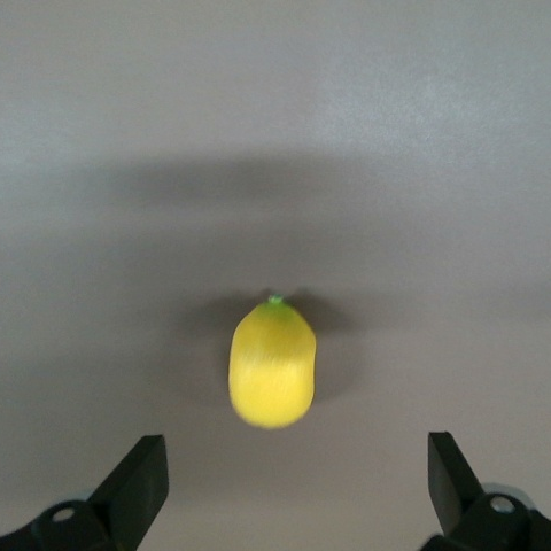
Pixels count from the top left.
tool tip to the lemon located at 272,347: 12.0 cm.
